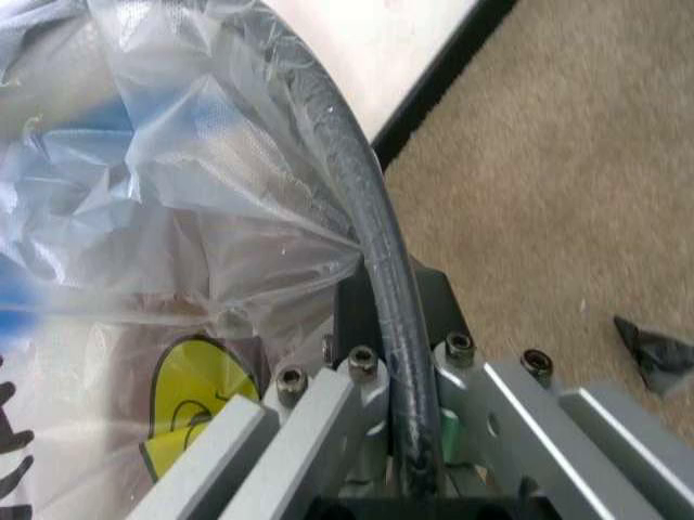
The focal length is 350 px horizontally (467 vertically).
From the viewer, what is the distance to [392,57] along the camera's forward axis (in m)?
0.47

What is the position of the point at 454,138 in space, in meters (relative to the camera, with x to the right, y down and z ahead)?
(0.158, -0.136, 0.504)

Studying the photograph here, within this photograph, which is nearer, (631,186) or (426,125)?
(631,186)

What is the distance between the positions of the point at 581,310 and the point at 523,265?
68 millimetres

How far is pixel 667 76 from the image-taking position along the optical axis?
1.231 ft

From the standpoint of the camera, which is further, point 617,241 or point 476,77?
point 476,77

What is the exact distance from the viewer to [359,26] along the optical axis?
429 millimetres

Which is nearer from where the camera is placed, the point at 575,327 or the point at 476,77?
the point at 575,327

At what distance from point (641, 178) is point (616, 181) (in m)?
0.02

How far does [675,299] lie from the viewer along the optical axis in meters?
0.32

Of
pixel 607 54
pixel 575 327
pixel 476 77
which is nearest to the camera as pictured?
pixel 575 327

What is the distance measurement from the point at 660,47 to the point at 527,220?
199 millimetres

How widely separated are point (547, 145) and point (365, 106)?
23.3 cm

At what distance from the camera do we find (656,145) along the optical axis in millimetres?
363

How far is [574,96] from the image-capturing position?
1.401ft

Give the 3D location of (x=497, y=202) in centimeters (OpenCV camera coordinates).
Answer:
(19.2, -5.9, 44.3)

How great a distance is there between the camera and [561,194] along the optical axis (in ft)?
1.32

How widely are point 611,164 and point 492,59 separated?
204mm

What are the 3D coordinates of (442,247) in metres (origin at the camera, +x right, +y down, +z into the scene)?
(0.130, -0.017, 0.466)

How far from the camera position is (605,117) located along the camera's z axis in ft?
1.31

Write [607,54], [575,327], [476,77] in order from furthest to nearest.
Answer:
[476,77]
[607,54]
[575,327]

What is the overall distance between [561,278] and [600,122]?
0.490 feet

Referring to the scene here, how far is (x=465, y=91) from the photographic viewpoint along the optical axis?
0.52 meters
